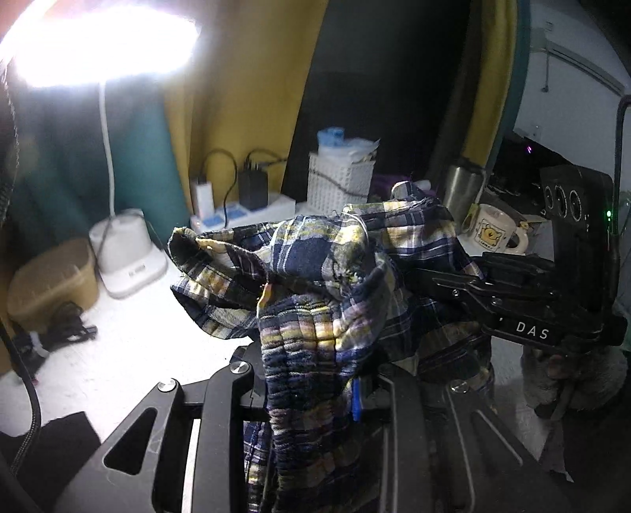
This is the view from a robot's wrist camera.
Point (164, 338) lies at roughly 213 millimetres from the camera.
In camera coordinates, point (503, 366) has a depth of 216 millimetres.
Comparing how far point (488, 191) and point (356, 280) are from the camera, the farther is point (488, 191).
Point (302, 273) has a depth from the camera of 88 millimetres.
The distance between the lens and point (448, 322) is 128 millimetres.
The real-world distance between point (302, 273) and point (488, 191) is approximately 1304 millimetres.
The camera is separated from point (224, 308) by 102 millimetres.
